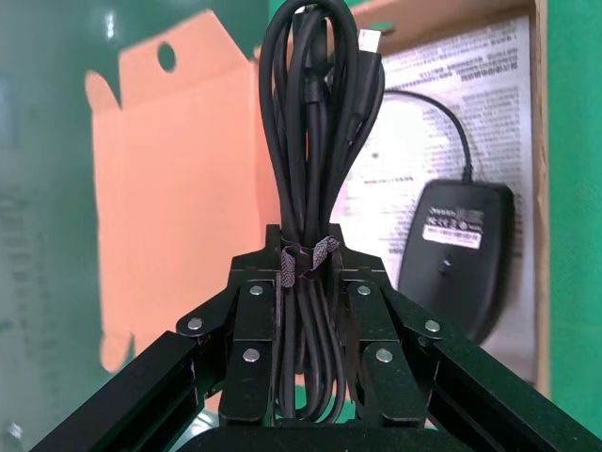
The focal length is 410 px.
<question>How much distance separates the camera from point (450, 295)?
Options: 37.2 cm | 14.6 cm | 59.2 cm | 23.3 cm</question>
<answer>23.3 cm</answer>
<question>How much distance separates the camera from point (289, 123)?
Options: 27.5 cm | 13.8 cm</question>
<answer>13.8 cm</answer>
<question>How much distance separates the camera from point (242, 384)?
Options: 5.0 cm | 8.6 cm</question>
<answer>8.6 cm</answer>
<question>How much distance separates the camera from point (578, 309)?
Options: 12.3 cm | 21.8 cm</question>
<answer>21.8 cm</answer>
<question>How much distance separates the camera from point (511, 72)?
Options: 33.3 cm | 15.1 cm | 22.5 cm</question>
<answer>22.5 cm</answer>
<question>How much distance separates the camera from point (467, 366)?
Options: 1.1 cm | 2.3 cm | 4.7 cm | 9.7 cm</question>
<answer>9.7 cm</answer>
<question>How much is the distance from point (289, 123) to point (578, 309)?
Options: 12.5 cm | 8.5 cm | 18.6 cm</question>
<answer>18.6 cm</answer>
